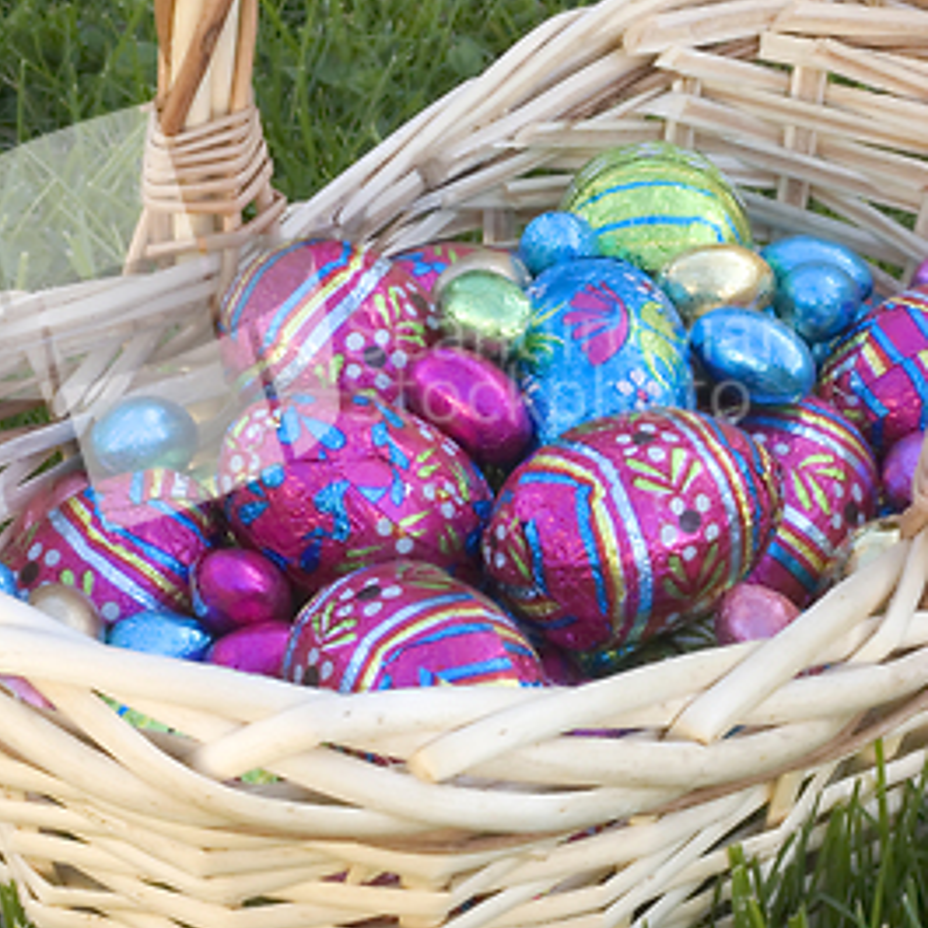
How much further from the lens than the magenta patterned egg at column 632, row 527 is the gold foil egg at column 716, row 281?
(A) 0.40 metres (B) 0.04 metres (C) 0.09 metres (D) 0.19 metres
(C)
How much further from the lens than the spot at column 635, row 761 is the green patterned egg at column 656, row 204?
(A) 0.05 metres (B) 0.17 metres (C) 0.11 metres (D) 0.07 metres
(B)
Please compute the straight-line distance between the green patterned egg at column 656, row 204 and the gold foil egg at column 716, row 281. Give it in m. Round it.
0.03 metres
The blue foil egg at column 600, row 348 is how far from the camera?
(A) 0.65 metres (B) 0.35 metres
(A)
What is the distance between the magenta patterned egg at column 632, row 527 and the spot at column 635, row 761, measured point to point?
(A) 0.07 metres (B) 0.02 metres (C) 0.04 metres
(A)
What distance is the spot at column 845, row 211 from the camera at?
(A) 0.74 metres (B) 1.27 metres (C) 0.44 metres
(A)
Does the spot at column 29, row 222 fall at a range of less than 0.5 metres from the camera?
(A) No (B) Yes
(A)
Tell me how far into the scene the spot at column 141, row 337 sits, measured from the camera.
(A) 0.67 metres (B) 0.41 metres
(A)
